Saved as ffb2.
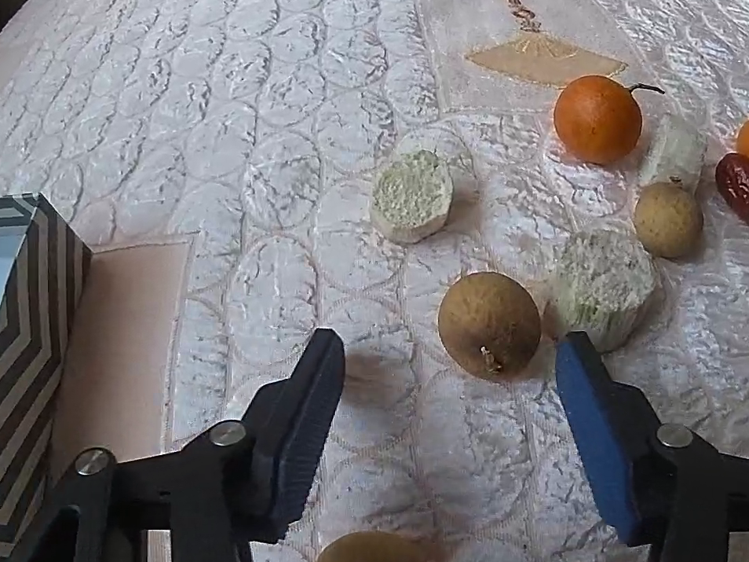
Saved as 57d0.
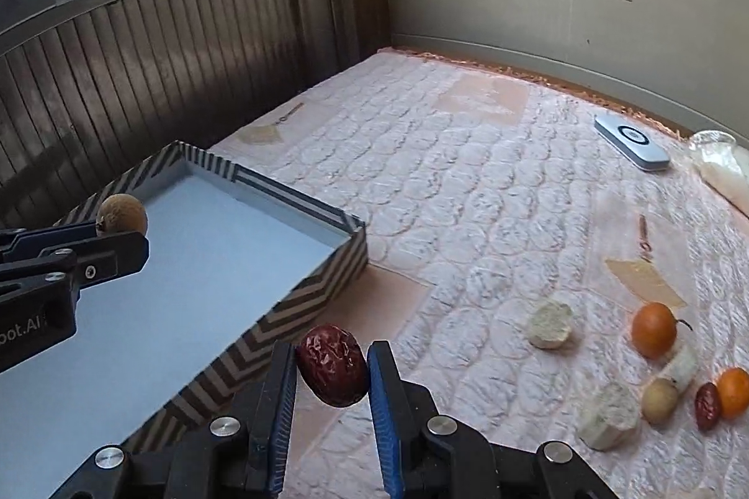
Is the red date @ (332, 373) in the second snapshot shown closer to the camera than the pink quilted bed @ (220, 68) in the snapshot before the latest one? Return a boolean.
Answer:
true
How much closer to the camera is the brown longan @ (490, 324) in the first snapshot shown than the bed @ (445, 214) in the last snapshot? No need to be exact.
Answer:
16 centimeters
